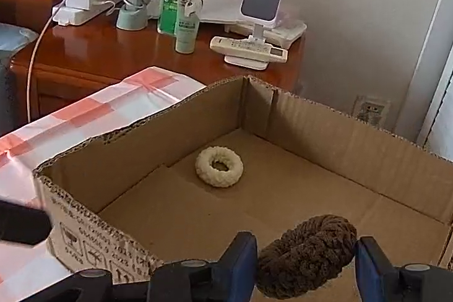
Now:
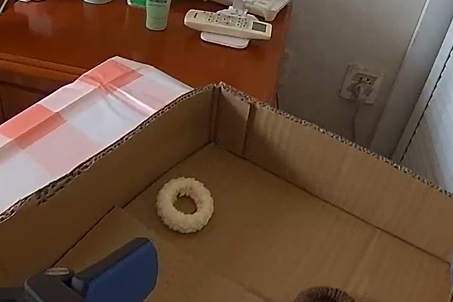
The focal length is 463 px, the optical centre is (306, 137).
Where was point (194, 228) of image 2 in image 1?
[227, 182]
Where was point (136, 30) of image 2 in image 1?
[165, 54]
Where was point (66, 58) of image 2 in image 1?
[105, 72]
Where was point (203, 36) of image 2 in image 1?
[227, 59]
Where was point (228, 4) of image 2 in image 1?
[248, 34]
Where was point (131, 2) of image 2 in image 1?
[161, 30]
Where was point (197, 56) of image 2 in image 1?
[222, 74]
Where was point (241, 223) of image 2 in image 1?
[265, 184]
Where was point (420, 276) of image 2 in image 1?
[417, 230]
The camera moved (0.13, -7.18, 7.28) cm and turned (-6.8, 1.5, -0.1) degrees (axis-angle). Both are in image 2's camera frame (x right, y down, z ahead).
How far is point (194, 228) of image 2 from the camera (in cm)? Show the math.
In image 1: (227, 182)
Lens distortion: too large to triangulate
Estimated depth ≈ 31.5 cm
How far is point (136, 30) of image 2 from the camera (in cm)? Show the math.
In image 1: (165, 54)
Lens distortion: too large to triangulate
Estimated depth ≈ 66.6 cm
